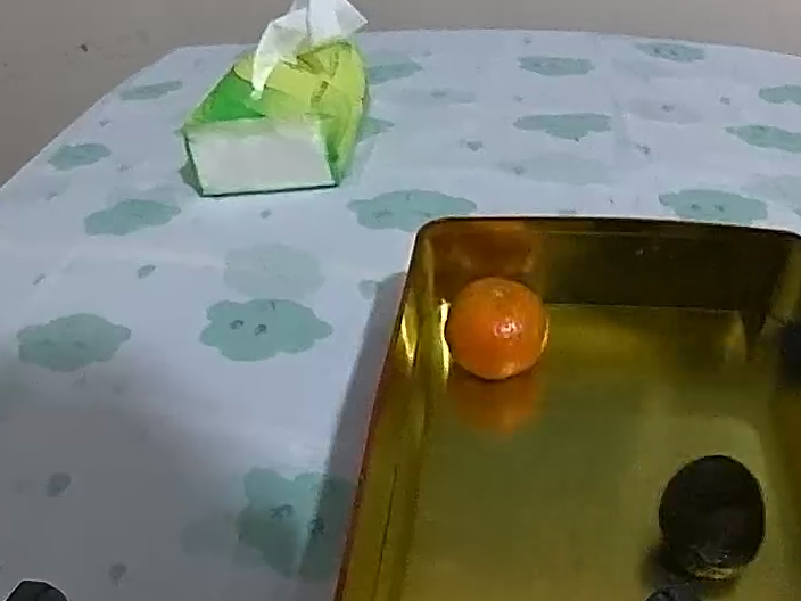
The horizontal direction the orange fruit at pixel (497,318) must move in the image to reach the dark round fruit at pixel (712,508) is right.
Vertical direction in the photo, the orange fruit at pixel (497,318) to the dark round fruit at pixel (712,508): down.
